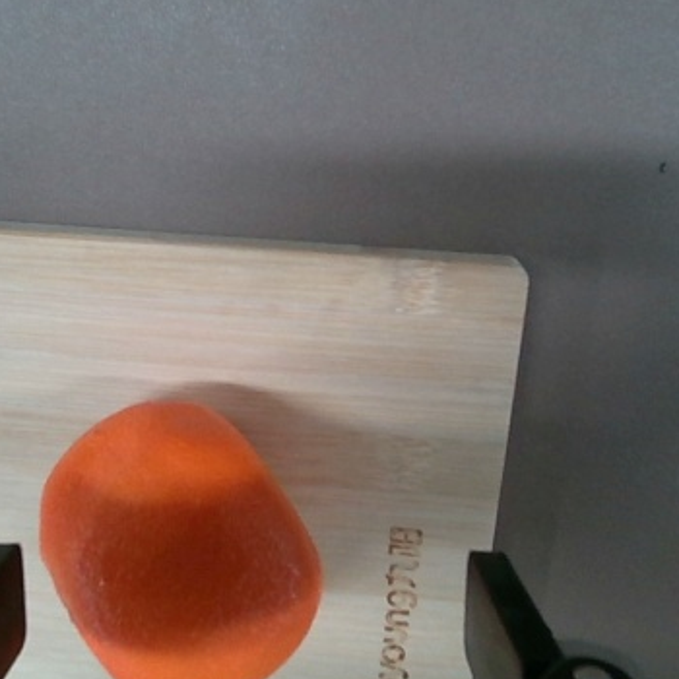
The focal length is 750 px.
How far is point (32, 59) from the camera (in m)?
0.22
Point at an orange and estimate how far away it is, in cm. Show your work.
Position in the image: (181, 559)
Opposite edges: (74, 622), (278, 486)
Apparent span = sqrt((278 - 74)^2 + (622 - 486)^2) = 245 px
Physical span ≈ 5.6 cm
Distance = focal length * physical span / apparent span = 750 * 5.6 / 245 = 17.1 cm
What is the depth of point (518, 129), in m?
0.21
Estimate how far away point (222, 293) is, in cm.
21.8
